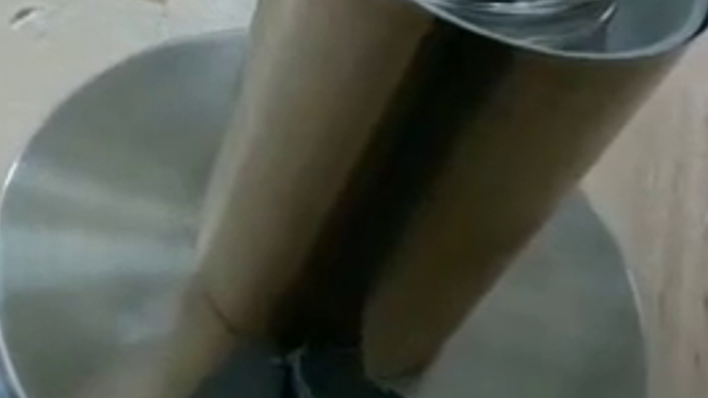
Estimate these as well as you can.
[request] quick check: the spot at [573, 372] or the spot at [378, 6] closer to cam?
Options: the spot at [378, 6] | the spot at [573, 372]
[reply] the spot at [378, 6]
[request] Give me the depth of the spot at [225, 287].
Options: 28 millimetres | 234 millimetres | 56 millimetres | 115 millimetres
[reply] 115 millimetres
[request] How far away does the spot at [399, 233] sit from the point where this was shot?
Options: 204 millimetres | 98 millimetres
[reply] 98 millimetres
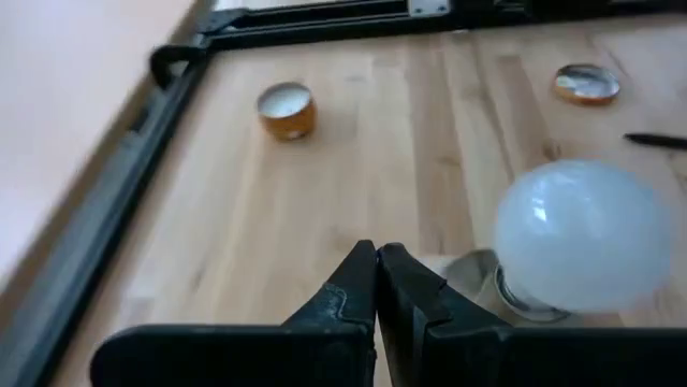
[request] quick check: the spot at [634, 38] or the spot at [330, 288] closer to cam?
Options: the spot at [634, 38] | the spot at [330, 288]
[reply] the spot at [330, 288]
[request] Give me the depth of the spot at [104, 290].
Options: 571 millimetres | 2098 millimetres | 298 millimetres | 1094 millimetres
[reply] 298 millimetres
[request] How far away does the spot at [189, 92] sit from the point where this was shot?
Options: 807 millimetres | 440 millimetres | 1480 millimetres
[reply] 440 millimetres
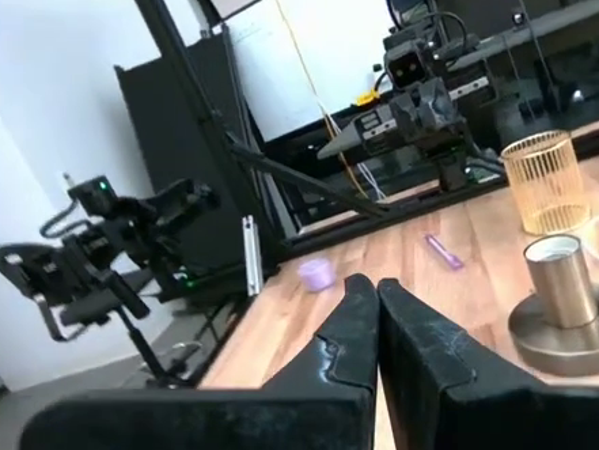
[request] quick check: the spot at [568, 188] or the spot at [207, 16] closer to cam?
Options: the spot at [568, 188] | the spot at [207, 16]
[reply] the spot at [568, 188]
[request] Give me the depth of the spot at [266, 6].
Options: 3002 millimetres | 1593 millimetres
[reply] 3002 millimetres
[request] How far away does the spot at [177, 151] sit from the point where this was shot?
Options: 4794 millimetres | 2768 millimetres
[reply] 2768 millimetres
